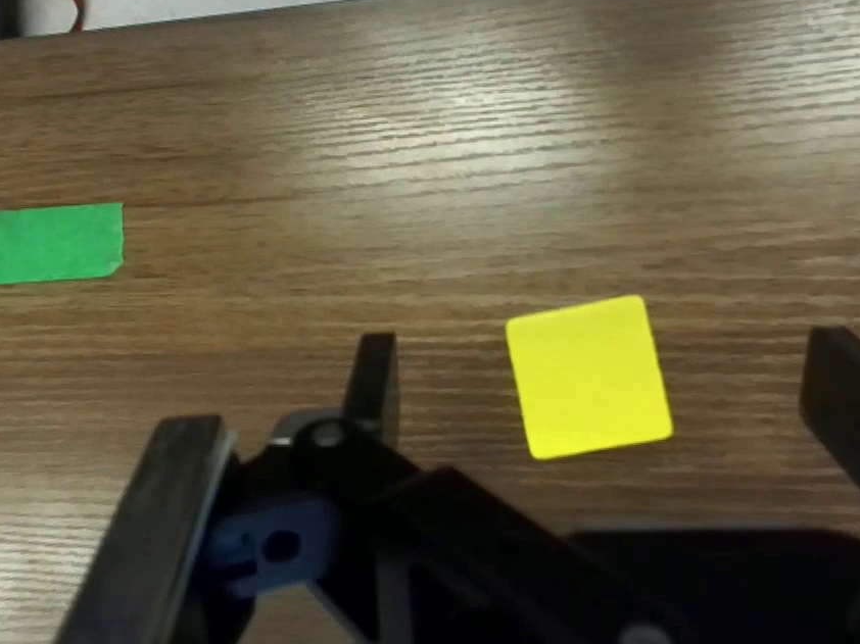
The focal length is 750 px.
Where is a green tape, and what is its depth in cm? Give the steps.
Position in the image: (41, 244)
Edges: (37, 209), (42, 281)
Size in the image = sqrt((42 - 37)^2 + (281 - 209)^2) = 72 px
True size: about 2.4 cm
Distance from the camera = focal length * true size / size in the image = 750 * 2.4 / 72 = 25.0 cm
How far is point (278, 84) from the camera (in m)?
0.242
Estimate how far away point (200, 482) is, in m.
0.099
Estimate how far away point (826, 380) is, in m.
0.152
